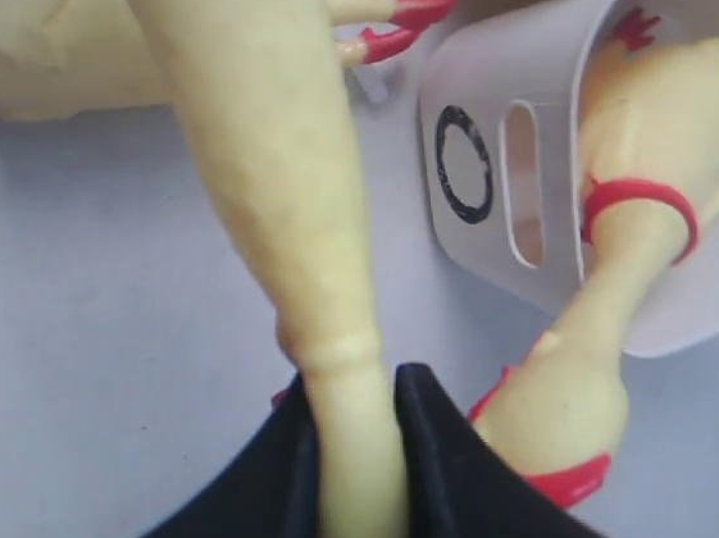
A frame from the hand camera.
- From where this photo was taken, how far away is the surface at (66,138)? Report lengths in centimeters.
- approx. 30.3 cm
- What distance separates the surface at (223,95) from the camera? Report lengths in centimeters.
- approx. 8.2 cm
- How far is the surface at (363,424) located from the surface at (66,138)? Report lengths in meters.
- approx. 0.267 m
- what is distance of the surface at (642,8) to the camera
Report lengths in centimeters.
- approx. 40.9 cm
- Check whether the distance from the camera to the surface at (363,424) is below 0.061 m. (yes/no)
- no
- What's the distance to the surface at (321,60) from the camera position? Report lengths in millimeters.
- approx. 85 mm
